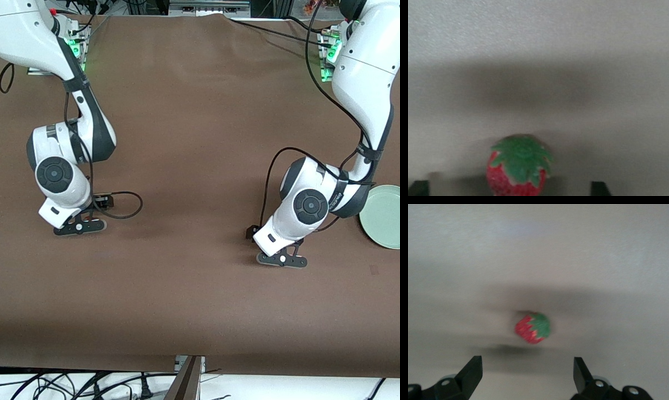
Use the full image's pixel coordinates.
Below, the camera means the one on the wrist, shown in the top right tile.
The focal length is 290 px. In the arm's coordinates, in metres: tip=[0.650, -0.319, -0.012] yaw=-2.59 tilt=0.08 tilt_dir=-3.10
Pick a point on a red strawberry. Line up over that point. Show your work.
Red strawberry: at (518, 169)
Where the gripper would land: (510, 189)
Gap right in the image: about 0.005 m
Gap up in the image: about 0.022 m
Image right, in the arm's axes = (cos(yaw), sin(yaw)) = (cos(-2.59), sin(-2.59)) = (-0.852, -0.524)
Image up, in the arm's axes = (-sin(yaw), cos(yaw)) = (0.524, -0.852)
Move = gap right * image right + gap up * image up = 0.005 * (-0.852, -0.524) + 0.022 * (0.524, -0.852) = (0.007, -0.021) m
New position = tip + move = (0.650, -0.319) + (0.007, -0.021) = (0.657, -0.340) m
Distance to move = sqrt(0.007^2 + (-0.021)^2) = 0.022 m
Lined up to begin with (within 0.02 m)? 0.022 >= 0.02, so no
